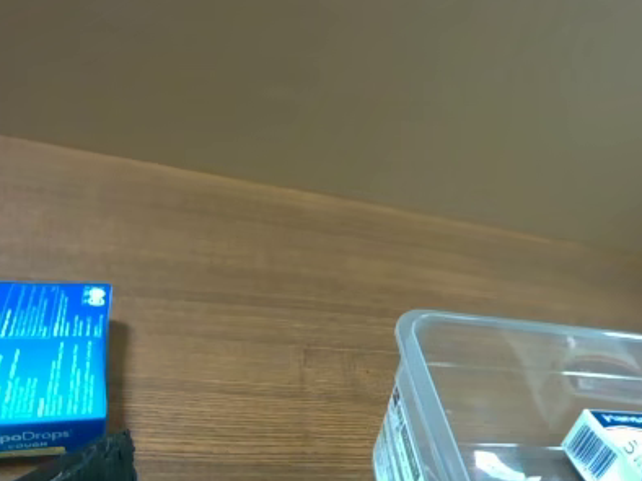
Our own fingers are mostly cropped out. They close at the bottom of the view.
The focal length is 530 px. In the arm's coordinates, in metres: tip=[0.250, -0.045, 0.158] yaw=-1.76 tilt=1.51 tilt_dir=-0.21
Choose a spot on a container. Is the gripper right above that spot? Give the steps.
Container: pixel (409, 418)
Spot straight below the gripper: below the image
Offset right in the image ≈ 0.036 m
Offset up in the image ≈ 0.106 m
Image right, in the arm's axes = (cos(yaw), sin(yaw)) = (cos(-1.76), sin(-1.76)) = (-0.188, -0.982)
Image up, in the arm's axes = (-sin(yaw), cos(yaw)) = (0.982, -0.188)
Move = offset right × image right + offset up × image up = 0.036 × (-0.188, -0.982) + 0.106 × (0.982, -0.188) = (0.097, -0.055) m
New position = tip + move = (0.250, -0.045) + (0.097, -0.055) = (0.347, -0.100) m
Length of the move = √(0.097² + (-0.055)²) = 0.112 m
Lined up (within 0.02 m)? 0.112 ≥ 0.02, so no
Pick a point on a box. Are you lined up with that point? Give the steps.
Box: pixel (613, 450)
Spot straight below the gripper: below the image
Offset right in the image ≈ 0.178 m
Offset up in the image ≈ 0.156 m
Image right, in the arm's axes = (cos(yaw), sin(yaw)) = (cos(-1.76), sin(-1.76)) = (-0.188, -0.982)
Image up, in the arm's axes = (-sin(yaw), cos(yaw)) = (0.982, -0.188)
Move = offset right × image right + offset up × image up = 0.178 × (-0.188, -0.982) + 0.156 × (0.982, -0.188) = (0.120, -0.204) m
New position = tip + move = (0.250, -0.045) + (0.120, -0.204) = (0.370, -0.249) m
Length of the move = √(0.120² + (-0.204)²) = 0.237 m
Lined up (within 0.02 m)? 0.237 ≥ 0.02, so no
